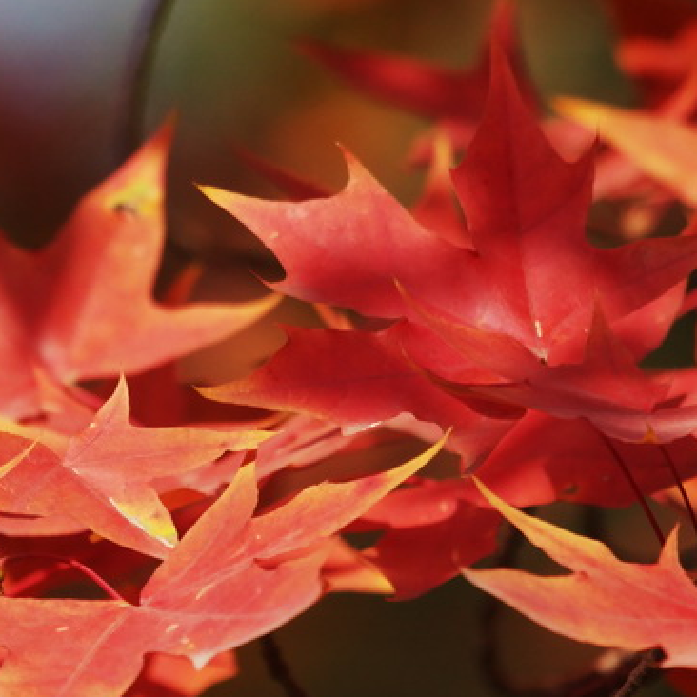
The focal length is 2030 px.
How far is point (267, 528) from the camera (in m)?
0.397
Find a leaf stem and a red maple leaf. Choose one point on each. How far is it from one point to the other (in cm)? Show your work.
Leaf stem: at (635, 488), depth ≈ 43.3 cm
Red maple leaf: at (482, 298), depth ≈ 43.5 cm
Difference in the image plane ≈ 5.2 cm
Depth difference = 43.5 − 43.3 = 0.2 cm
Total distance = √(difference in the image plane² + depth difference²) = √(5.2² + 0.2²) = 5.2 cm
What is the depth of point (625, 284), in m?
0.426
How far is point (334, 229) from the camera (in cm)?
43.1
